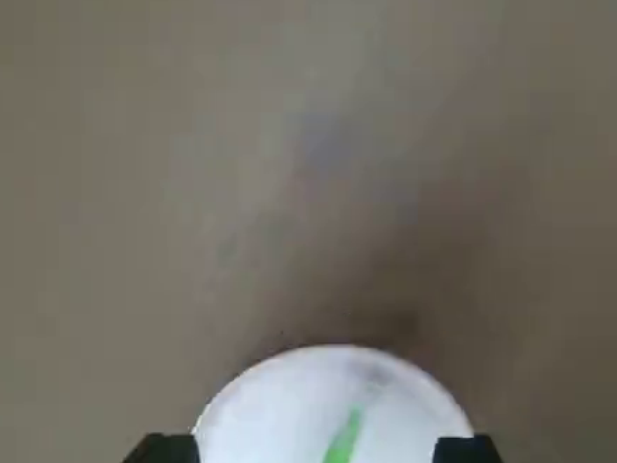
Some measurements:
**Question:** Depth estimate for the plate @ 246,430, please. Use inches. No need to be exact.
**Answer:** 13 inches

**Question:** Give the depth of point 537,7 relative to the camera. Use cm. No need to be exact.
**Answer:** 31 centimetres

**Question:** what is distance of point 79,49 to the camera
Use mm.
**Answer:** 325 millimetres

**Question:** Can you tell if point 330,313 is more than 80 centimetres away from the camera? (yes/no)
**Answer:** no

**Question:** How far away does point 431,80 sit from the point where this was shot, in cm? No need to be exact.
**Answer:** 32 centimetres

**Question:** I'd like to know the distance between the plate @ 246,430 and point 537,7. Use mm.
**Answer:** 304 millimetres

